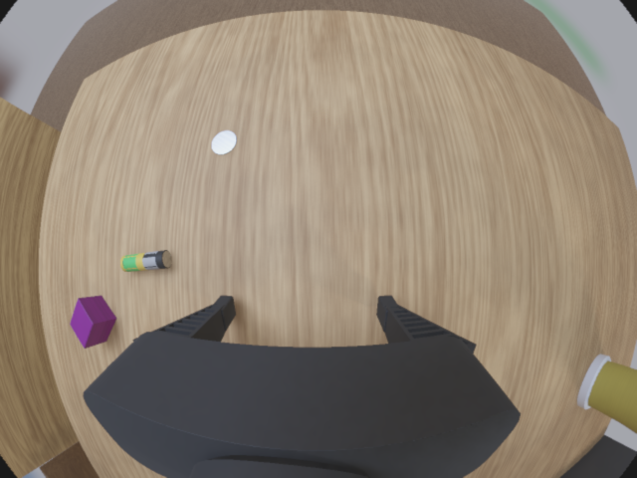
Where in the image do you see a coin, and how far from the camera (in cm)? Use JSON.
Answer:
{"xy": [224, 142], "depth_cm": 17.2}

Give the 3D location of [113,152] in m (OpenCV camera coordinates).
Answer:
(-0.217, -0.091, 0.176)

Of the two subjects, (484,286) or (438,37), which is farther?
(438,37)

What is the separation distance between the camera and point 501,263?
16.3 cm

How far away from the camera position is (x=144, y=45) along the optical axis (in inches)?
51.23

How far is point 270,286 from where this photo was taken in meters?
0.16

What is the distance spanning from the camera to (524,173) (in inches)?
6.75

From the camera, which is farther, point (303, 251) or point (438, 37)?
point (438, 37)

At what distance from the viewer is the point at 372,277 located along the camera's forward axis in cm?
16.4

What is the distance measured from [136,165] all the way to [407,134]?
0.808ft

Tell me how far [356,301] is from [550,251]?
0.22 meters

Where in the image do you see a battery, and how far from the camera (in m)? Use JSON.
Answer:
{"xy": [146, 261], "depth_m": 0.151}

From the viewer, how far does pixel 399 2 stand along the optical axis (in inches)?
51.76

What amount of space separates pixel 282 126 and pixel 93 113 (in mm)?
283

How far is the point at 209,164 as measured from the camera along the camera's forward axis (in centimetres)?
17.3

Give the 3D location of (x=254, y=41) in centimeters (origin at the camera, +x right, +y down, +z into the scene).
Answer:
(-6.8, -21.0, 18.7)

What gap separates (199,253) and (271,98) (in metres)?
0.14

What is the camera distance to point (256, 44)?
0.19 meters

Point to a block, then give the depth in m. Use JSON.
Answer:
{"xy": [93, 321], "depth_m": 0.130}

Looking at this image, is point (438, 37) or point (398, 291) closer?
point (398, 291)
